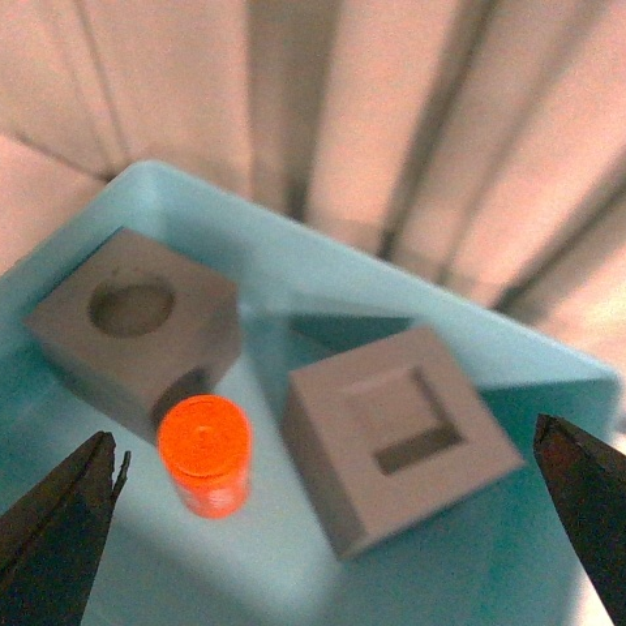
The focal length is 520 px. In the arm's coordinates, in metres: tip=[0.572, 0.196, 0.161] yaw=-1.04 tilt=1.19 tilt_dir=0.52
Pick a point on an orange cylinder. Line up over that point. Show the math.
Orange cylinder: at (205, 431)
Spot straight below the gripper: (256, 623)
Error right in the image ≈ -0.031 m
Error up in the image ≈ 0.072 m
Image right, in the arm's axes = (cos(yaw), sin(yaw)) = (cos(-1.04), sin(-1.04)) = (0.506, -0.862)
Image up, in the arm's axes = (-sin(yaw), cos(yaw)) = (0.862, 0.506)
Move = error right × image right + error up × image up = -0.031 × (0.506, -0.862) + 0.072 × (0.862, 0.506) = (0.046, 0.063) m
New position = tip + move = (0.572, 0.196) + (0.046, 0.063) = (0.618, 0.259) m
Distance to move = √(0.046² + 0.063²) = 0.078 m
Lined up already (within 0.02 m)? 0.078 ≥ 0.02, so no
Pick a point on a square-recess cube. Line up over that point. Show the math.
Square-recess cube: at (390, 436)
Spot straight below the gripper: (256, 623)
Error right in the image ≈ 0.065 m
Error up in the image ≈ 0.075 m
Image right, in the arm's axes = (cos(yaw), sin(yaw)) = (cos(-1.04), sin(-1.04)) = (0.506, -0.862)
Image up, in the arm's axes = (-sin(yaw), cos(yaw)) = (0.862, 0.506)
Move = error right × image right + error up × image up = 0.065 × (0.506, -0.862) + 0.075 × (0.862, 0.506) = (0.098, -0.018) m
New position = tip + move = (0.572, 0.196) + (0.098, -0.018) = (0.670, 0.178) m
Distance to move = √(0.098² + (-0.018)²) = 0.100 m
Lined up already (within 0.02 m)? 0.100 ≥ 0.02, so no
